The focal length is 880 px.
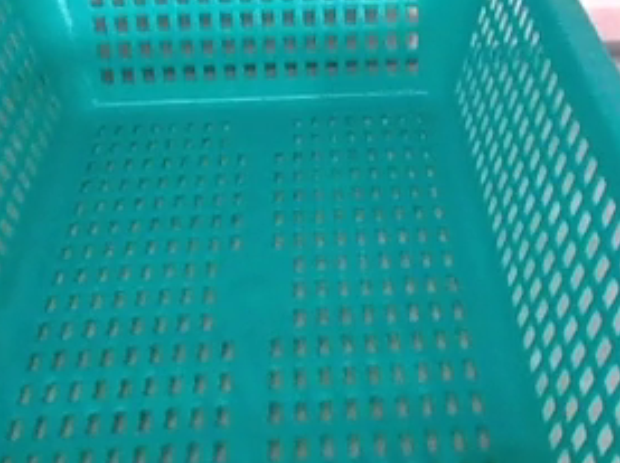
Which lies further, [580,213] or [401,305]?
[401,305]

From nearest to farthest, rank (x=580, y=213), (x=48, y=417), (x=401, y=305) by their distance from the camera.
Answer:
(x=580, y=213)
(x=48, y=417)
(x=401, y=305)

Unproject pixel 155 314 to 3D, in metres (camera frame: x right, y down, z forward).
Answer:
(-0.060, 0.032, 0.354)

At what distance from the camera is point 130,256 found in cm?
38.1

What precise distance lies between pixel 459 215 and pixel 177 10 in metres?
0.179

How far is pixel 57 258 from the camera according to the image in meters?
0.381

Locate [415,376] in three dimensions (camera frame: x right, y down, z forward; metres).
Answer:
(0.039, 0.053, 0.324)

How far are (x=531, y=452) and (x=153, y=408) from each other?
13.2cm

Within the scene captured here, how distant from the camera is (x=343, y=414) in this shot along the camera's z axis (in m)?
0.313

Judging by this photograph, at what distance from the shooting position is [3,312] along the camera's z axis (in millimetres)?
351

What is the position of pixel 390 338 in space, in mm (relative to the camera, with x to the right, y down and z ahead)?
(31, 41, 341)

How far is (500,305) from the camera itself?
34.1 cm

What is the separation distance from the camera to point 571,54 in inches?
11.93

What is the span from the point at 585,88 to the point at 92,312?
0.206 m

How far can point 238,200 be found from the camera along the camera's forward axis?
410 millimetres

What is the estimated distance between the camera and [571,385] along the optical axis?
0.905ft

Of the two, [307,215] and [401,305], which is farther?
[307,215]

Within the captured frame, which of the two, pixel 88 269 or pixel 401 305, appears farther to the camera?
pixel 88 269

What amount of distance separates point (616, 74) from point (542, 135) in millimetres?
43

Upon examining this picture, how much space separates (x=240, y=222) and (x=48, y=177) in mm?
93

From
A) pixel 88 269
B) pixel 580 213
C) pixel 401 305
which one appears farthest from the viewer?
pixel 88 269

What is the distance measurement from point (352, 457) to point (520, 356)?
71mm

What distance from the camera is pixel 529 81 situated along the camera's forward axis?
34.2cm
